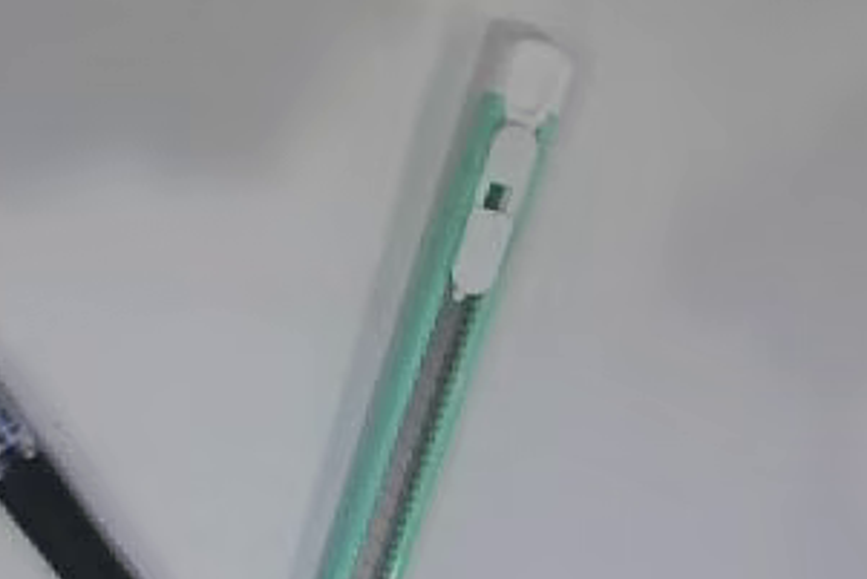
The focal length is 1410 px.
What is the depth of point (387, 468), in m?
0.281
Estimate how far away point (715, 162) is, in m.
0.296
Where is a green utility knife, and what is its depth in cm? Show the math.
Location: (525, 76)
Endpoints: (396, 335), (473, 361)
Span in the image = √((473 − 396)² + (361 − 335)²) = 81 px
Real span ≈ 1.6 cm
Distance from the camera = focal length × real span / span in the image = 1410 × 1.6 / 81 = 27.9 cm
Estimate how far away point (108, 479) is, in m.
0.274
